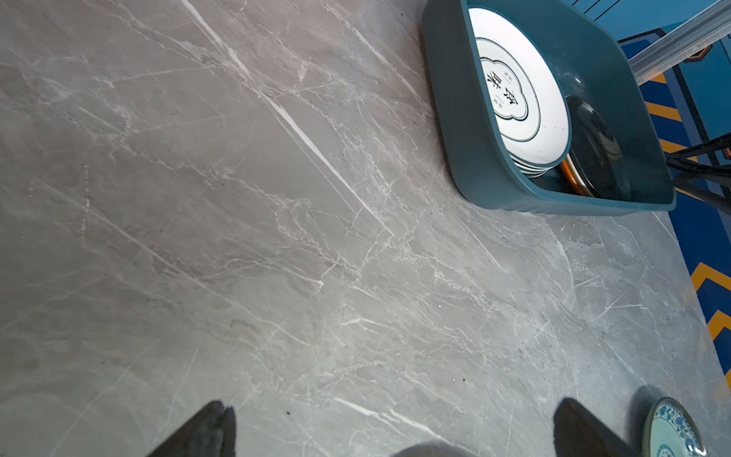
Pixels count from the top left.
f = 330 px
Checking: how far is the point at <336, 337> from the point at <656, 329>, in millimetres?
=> 466 mm.
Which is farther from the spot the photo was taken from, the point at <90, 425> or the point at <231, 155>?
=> The point at <231, 155>.
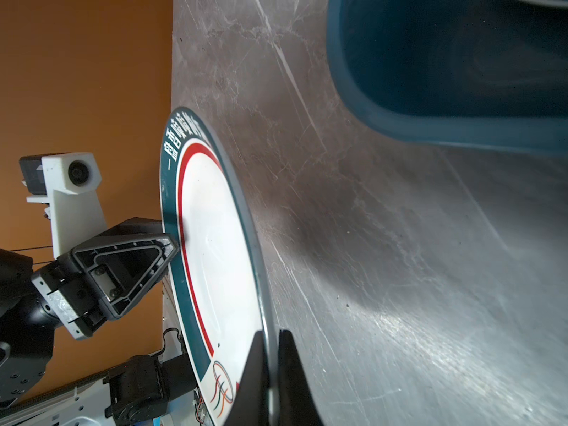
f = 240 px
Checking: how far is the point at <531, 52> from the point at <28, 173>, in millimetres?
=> 323 mm.
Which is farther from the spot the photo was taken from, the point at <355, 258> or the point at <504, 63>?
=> The point at <355, 258>.
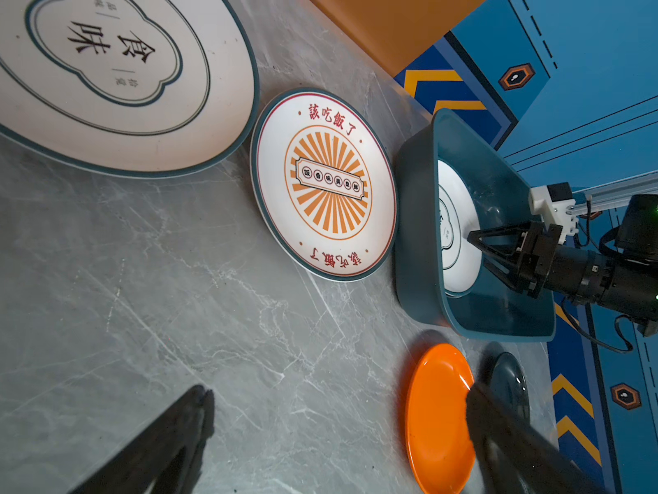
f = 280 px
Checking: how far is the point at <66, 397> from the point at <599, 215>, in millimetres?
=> 958 mm.
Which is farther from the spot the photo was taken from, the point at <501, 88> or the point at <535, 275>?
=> The point at <501, 88>.
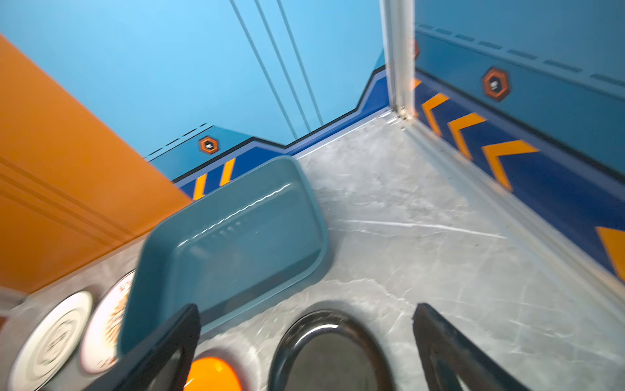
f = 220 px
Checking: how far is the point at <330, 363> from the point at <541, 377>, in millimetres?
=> 206 mm.
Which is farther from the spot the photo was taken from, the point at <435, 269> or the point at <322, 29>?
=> The point at <322, 29>.
